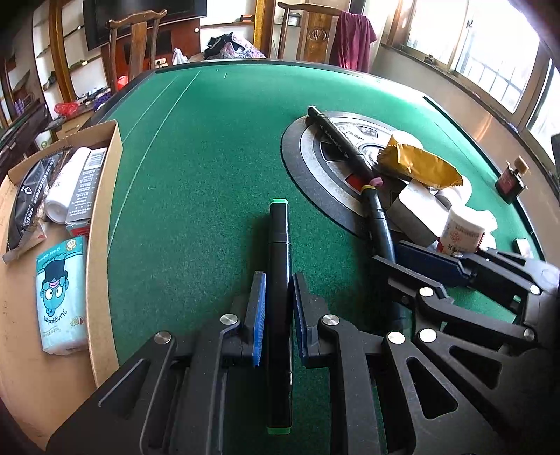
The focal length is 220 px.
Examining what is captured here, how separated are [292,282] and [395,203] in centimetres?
10.7

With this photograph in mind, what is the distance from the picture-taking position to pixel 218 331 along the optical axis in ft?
0.234

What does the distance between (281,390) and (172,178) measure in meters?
0.178

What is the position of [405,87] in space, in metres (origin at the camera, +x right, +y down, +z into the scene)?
(0.412, -0.454, 0.489)

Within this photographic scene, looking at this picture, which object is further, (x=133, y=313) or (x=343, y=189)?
(x=343, y=189)

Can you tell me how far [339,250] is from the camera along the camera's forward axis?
0.147m

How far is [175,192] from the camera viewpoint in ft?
0.533

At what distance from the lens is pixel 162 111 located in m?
0.245

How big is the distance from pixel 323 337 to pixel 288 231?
0.074 meters

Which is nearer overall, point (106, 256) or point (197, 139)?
point (106, 256)

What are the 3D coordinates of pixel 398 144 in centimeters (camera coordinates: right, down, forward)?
(10.3, -7.2, 15.4)

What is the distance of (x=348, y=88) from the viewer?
357 millimetres

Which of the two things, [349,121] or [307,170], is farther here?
[349,121]

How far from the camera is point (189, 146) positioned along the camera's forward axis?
0.651 ft

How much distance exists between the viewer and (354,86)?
37.2cm

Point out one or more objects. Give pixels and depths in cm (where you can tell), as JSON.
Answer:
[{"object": "tissue pack", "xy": [61, 290]}, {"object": "small dark bottle", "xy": [511, 178]}, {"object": "cardboard box", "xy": [104, 217], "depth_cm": 12.6}]

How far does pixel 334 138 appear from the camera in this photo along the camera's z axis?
0.688ft

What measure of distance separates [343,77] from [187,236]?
0.508m
